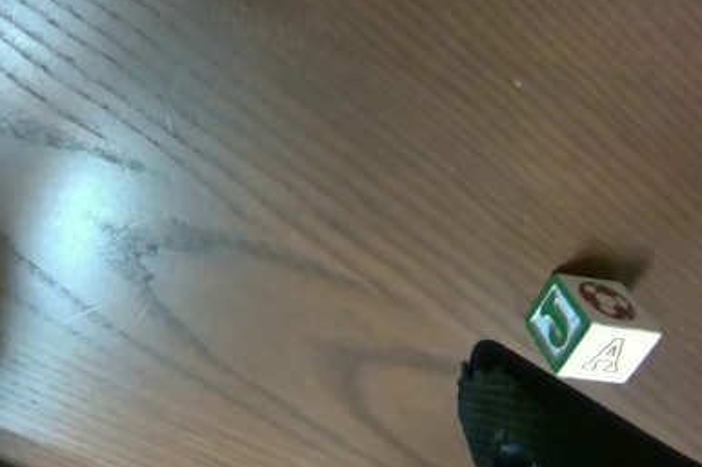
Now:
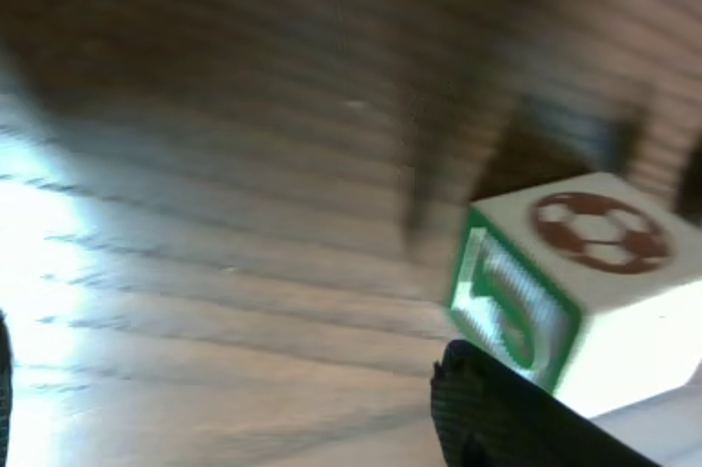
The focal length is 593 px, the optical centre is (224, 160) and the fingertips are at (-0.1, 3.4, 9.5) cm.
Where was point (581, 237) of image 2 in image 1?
[599, 301]
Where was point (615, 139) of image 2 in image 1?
[628, 269]
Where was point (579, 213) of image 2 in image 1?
[601, 292]
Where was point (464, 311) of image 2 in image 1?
[534, 322]
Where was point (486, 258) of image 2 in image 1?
[555, 298]
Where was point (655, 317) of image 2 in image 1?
[620, 338]
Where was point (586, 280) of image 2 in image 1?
[596, 316]
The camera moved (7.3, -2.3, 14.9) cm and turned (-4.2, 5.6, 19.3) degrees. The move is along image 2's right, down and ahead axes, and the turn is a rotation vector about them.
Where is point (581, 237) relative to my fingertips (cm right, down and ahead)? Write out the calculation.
Same point in image 1: (599, 301)
Lens distortion: small
Corrected for the turn = (599, 301) rotated by (4.2, -5.6, -19.3) degrees = (537, 136)
Shift in y = 136 − 237 = -101 px
Pixels from centre = 136 − 160 = -24 px
Depth = (focal length × move down − pixels from centre × move ahead) ÷ shift = (593 × (-2.3) − (-24) × 14.9) ÷ (-101) = (-1363.9 − (-357.6)) ÷ (-101) = -1006.3 ÷ (-101) = 10.0 cm
Right of the camera = (x − centre x) × depth ÷ focal length = (581 − 224) × 10.0 ÷ 593 = 6.0 cm
Down from the camera = (y − centre y) × depth ÷ focal length = (237 − 160) × 10.0 ÷ 593 = 1.3 cm
From the fingertips = (right, down, depth) − fingertips = (6.0, 1.3, 10.0) − (-0.1, 3.4, 9.5) = (6.1, -2.1, 0.5) cm
Between the fingers? no
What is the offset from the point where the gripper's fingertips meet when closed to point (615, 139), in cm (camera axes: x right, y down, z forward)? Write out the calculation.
Same point in image 1: (628, 269)
Lens distortion: too large to triangulate
Depth ≈ 11.2 cm
Right of the camera = (x − centre x) × depth ÷ focal length = (615 − 224) × 11.2 ÷ 593 = 7.4 cm
Down from the camera = (y − centre y) × depth ÷ focal length = (139 − 160) × 11.2 ÷ 593 = -0.4 cm
From the fingertips = (right, down, depth) − fingertips = (7.4, -0.4, 11.2) − (-0.1, 3.4, 9.5) = (7.5, -3.8, 1.7) cm
Between the fingers? no
